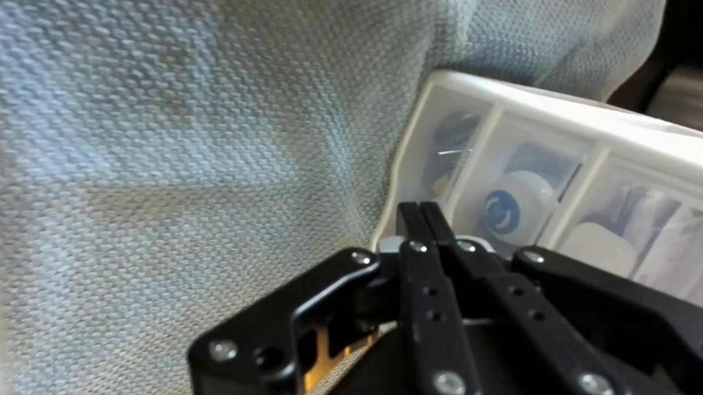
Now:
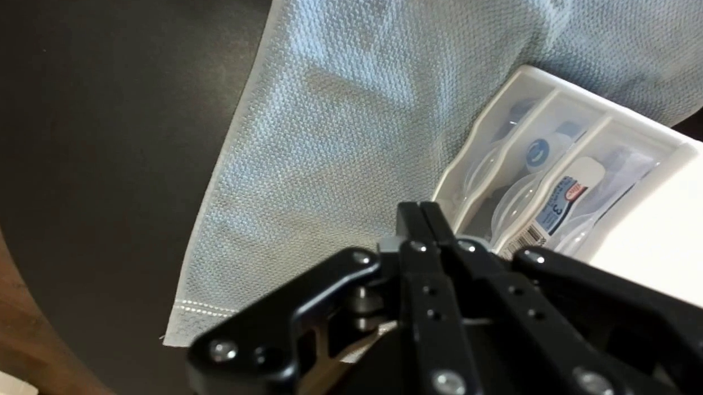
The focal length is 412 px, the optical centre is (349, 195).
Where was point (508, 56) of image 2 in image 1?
[411, 69]
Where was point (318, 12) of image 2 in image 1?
[59, 97]
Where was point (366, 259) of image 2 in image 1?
on the gripper
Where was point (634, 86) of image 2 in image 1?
[574, 56]
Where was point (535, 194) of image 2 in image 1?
hidden
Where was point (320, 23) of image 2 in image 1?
[74, 113]
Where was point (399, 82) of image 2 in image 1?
[262, 156]
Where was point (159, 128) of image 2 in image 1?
out of view
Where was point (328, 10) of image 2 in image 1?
[80, 87]
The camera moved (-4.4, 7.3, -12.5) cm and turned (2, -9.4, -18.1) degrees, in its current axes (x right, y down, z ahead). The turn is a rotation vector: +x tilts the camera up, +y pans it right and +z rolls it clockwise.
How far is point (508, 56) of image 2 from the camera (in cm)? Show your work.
Same point in image 1: (411, 69)
Lens distortion: small
With the camera's turn undone = (411, 69) rotated by (-2, 9.4, 18.1) degrees = (516, 116)
Disparity in y = 116 - 56 = 60 px
Pixels from centre = 116 - 195 = -79 px
Depth = (focal length * move down - pixels from centre * move ahead) / disparity = (412 * 7.3 - (-79) * (-12.5)) / 60 = (3007.6 - 987.5) / 60 = 2020.1 / 60 = 33.7 cm
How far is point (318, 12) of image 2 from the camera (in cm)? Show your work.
Same point in image 1: (59, 97)
Lens distortion: small
With the camera's turn undone = (59, 97) rotated by (-2, 9.4, 18.1) degrees = (189, 53)
Disparity in x = 189 - 318 = -129 px
Pixels from centre = 189 - 349 = -160 px
Depth = (focal length * move right - pixels from centre * move ahead) / disparity = (412 * (-4.4) - (-160) * (-12.5)) / (-129) = (-1812.8 - 2000) / (-129) = -3812.8 / (-129) = 29.6 cm
